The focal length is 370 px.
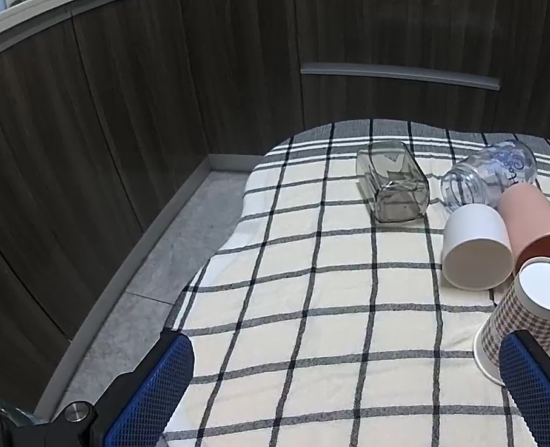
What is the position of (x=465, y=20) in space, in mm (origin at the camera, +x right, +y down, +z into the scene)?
(478, -550, 786)

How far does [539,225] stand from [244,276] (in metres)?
0.293

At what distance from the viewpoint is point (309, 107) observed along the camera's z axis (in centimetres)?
113.3

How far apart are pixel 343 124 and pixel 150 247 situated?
30.43 inches

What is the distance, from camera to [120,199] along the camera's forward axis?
97.1cm

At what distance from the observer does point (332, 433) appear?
242 mm

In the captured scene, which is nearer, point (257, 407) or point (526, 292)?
point (526, 292)

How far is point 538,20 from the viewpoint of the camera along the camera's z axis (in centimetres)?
69.3

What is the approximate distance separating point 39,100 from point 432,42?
3.223 ft

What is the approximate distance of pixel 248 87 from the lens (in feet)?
3.780

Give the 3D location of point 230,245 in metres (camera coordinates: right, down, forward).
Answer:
(-0.050, 0.025, 0.417)

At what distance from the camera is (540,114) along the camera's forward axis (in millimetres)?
859

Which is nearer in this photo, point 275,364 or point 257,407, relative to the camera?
point 257,407

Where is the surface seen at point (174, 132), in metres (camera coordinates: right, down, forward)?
(-0.333, -0.292, 1.164)

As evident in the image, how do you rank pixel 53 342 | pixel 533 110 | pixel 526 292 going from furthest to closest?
pixel 533 110, pixel 53 342, pixel 526 292

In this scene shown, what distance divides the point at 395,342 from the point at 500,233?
0.136 meters

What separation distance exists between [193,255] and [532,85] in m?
1.133

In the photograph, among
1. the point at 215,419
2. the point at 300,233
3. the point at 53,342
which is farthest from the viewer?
the point at 53,342

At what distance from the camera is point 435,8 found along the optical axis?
0.800 meters

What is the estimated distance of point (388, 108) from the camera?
104.4 centimetres

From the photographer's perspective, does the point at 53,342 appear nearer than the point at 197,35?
Yes

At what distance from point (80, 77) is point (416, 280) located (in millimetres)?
833

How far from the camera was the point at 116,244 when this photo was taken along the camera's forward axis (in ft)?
3.197
